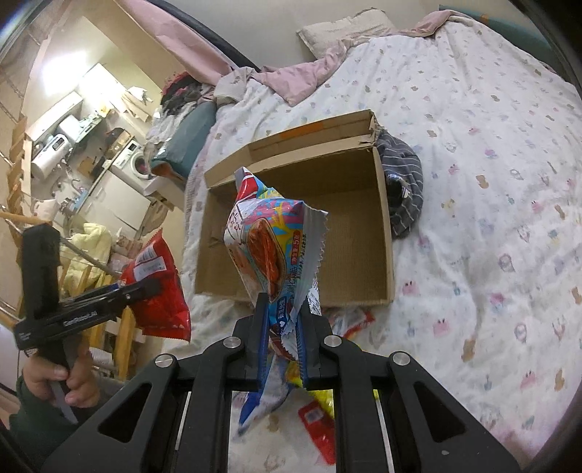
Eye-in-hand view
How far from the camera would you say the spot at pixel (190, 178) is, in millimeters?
Close to 595 mm.
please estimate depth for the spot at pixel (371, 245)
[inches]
Estimated at 12.1 in.
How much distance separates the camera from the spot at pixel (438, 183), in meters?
Estimated at 0.286 m.
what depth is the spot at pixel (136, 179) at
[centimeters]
Close to 229.4 cm.
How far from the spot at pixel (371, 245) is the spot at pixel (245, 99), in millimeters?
The distance is about 713 mm.
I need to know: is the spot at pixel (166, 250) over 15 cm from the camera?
Yes.
